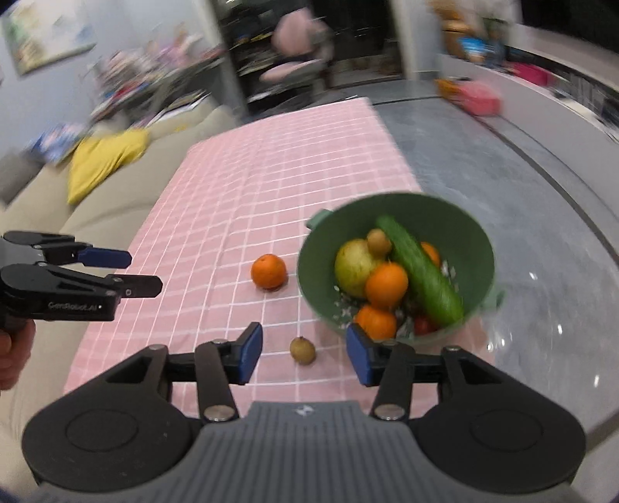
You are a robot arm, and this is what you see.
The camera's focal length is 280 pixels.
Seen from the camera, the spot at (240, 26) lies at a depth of 193.5 centimeters.
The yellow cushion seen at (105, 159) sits 106.5 centimeters from the camera.
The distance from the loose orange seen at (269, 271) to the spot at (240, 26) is 267.8 centimeters.
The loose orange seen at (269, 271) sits 37.1 centimeters from the camera.
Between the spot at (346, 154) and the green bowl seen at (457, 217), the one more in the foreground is the green bowl seen at (457, 217).
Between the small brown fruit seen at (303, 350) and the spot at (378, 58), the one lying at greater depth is the spot at (378, 58).
